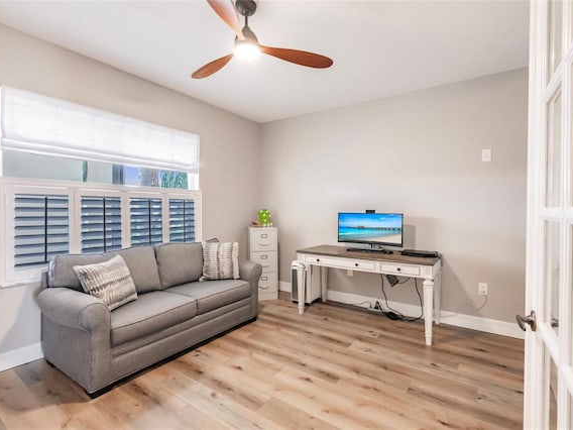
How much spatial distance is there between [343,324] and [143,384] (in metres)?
1.91

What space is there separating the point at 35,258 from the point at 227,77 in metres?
2.35

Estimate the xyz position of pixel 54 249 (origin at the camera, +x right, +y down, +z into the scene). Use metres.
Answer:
(-1.96, 0.30, 2.48)

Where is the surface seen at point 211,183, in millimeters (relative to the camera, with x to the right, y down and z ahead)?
(-990, -423, 3799)

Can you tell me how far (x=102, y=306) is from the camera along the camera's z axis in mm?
1944

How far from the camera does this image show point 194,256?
3.15 m

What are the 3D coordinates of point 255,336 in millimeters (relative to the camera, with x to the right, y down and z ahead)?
(-296, 1192, 2791)

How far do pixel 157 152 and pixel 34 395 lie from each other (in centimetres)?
231

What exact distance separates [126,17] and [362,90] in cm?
231

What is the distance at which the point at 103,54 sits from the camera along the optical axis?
8.48ft

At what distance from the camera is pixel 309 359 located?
92.4 inches

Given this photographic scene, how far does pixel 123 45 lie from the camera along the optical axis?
2.45 m

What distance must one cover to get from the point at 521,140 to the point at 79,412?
13.5 feet

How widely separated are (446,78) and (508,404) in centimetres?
286

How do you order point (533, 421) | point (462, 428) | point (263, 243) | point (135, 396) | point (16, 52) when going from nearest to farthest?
point (533, 421) → point (462, 428) → point (135, 396) → point (16, 52) → point (263, 243)

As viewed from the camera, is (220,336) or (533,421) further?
(220,336)

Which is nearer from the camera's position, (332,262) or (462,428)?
(462,428)

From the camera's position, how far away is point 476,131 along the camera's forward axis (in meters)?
2.86

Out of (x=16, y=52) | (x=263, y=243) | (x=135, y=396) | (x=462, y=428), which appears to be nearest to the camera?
(x=462, y=428)

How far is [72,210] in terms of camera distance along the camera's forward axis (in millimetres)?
2571

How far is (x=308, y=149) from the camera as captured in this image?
405 centimetres

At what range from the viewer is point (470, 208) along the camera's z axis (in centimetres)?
290
